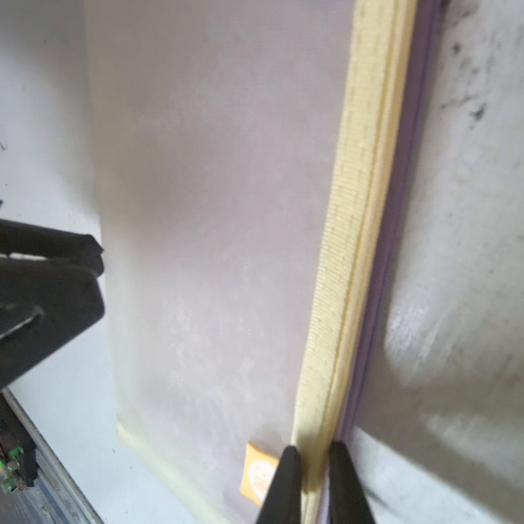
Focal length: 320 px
### How far is the pencil pouch at (219, 224) beyond where the jaws currently end, along the gripper axis? A rough figure will do.
roughly 0.04m

### which direction should the robot hand go, and how much, to face the pencil pouch at (219, 224) straight on
A rough figure will do.
0.03m to the left, then 0.06m up

